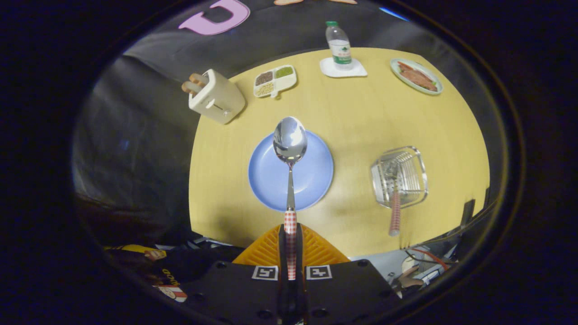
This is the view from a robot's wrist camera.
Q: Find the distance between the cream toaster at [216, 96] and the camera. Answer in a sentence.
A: Its depth is about 35.3 cm.
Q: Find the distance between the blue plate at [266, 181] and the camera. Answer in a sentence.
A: Its depth is about 35.4 cm.
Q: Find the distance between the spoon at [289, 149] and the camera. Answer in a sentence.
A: Its depth is about 16.7 cm.
